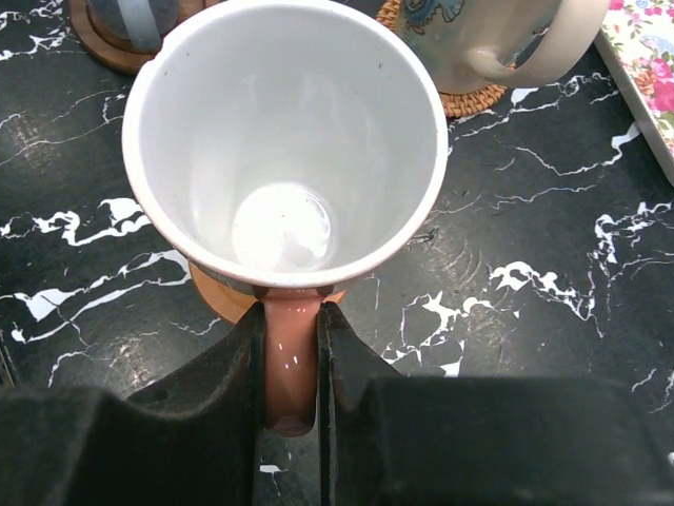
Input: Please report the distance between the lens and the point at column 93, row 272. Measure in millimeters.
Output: In camera coordinates, the point at column 93, row 272 has a depth of 233 millimeters.
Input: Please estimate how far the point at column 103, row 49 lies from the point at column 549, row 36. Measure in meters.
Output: The 3D distance between the point at column 103, row 49 and the point at column 549, row 36 comes to 0.233 meters.
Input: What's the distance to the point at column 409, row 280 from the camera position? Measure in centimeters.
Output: The estimated depth of the point at column 409, row 280 from the camera is 26.0 centimeters.
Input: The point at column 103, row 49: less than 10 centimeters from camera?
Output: no
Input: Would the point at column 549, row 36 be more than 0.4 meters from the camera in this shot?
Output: no
